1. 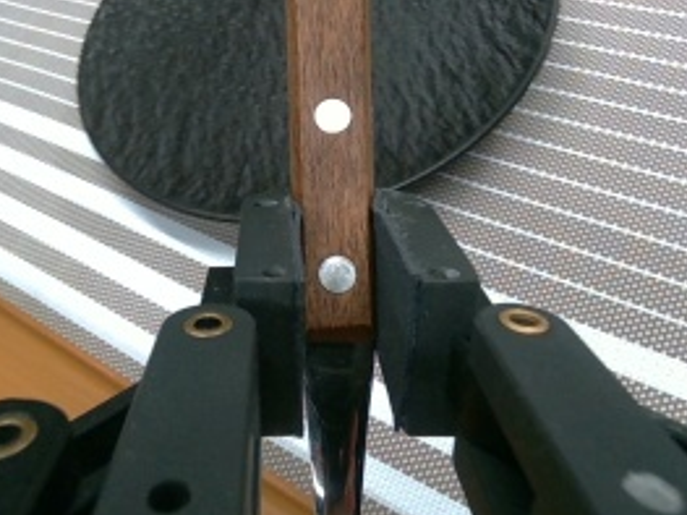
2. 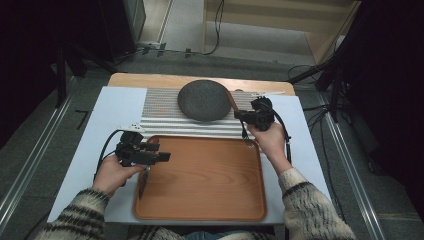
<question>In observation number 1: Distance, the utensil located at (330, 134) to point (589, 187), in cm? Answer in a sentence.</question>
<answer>The estimated distance from point (589, 187) to the utensil located at (330, 134) is 15.3 centimetres.</answer>
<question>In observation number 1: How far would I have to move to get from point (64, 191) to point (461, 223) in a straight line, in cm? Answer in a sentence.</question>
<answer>As the crow flies, point (64, 191) to point (461, 223) is 17.7 centimetres.</answer>
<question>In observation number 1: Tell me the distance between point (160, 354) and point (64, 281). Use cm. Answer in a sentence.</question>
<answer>Point (160, 354) and point (64, 281) sit about 19.2 centimetres from each other.</answer>
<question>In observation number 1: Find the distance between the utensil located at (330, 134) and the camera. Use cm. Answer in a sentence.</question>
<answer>The camera is separated from the utensil located at (330, 134) by 8.7 centimetres.</answer>
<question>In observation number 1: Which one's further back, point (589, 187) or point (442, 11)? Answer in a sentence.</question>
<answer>Of point (589, 187) and point (442, 11), the one with the larger depth is point (442, 11).</answer>
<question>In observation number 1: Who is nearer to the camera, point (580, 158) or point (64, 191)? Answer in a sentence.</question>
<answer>Checking point (580, 158) against point (64, 191), the one with less depth is point (580, 158).</answer>
